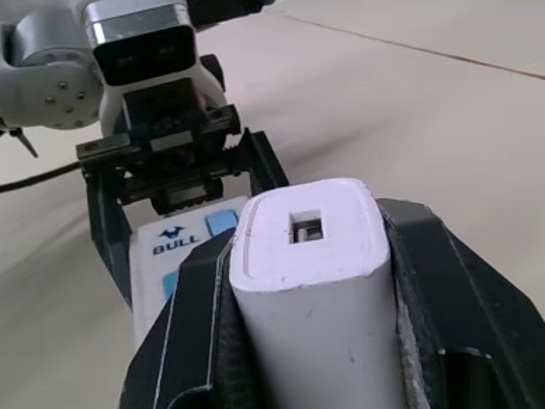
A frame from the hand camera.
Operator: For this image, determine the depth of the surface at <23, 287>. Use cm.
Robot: around 31.7 centimetres
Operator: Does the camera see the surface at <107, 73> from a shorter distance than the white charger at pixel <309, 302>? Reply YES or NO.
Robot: NO
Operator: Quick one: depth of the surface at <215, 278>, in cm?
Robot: around 7.8 centimetres
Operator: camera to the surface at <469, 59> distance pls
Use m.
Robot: around 0.421 metres
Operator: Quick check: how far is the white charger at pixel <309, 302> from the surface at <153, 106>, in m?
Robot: around 0.187 metres
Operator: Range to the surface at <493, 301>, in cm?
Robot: around 6.6 centimetres
